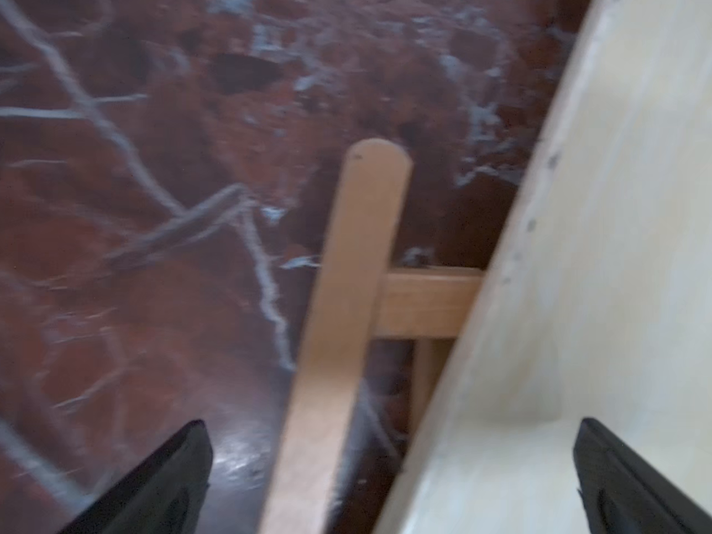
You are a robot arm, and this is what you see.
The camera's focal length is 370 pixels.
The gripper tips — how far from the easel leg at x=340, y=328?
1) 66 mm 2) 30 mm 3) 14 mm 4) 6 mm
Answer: 2
